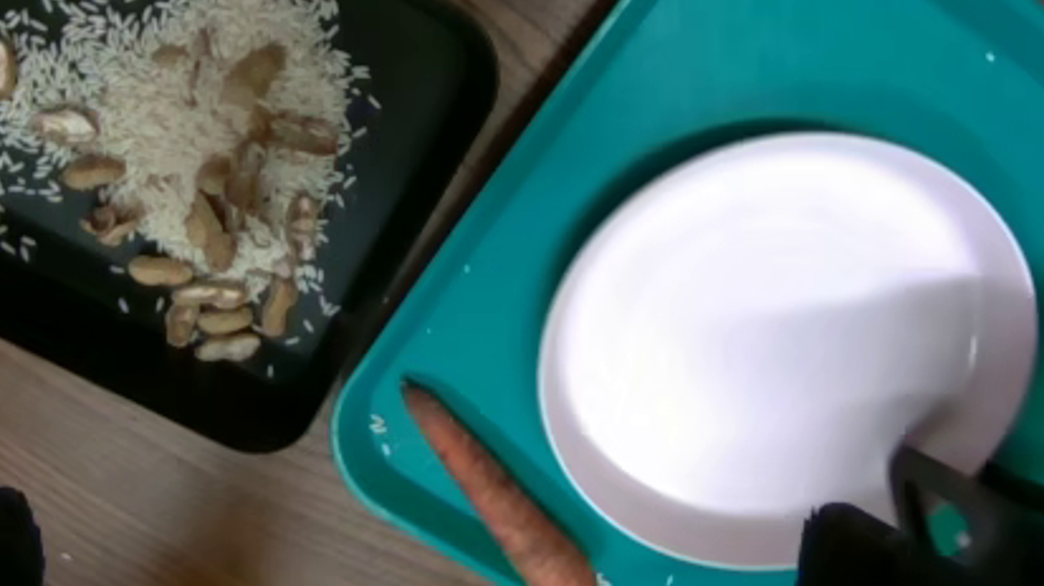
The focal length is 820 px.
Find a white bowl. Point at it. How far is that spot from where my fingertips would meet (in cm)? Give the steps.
Where the fingertips would meet: at (413, 536), depth ≈ 9.5 cm
White bowl: at (792, 327), depth ≈ 32.6 cm
Forward = object depth − fingertip depth = 32.6 − 9.5 = 23.1 cm
Right of the fingertips ≈ 14.9 cm
Down from the fingertips ≈ -0.1 cm
Straight-line distance = √(forward² + right² + down²) = √(23.1² + 14.9² + (-0.1)²) = 27.5 cm
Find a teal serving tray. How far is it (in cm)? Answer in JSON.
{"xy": [832, 23], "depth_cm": 29.2}
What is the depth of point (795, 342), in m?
0.329
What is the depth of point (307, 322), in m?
0.340
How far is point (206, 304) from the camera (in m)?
0.334
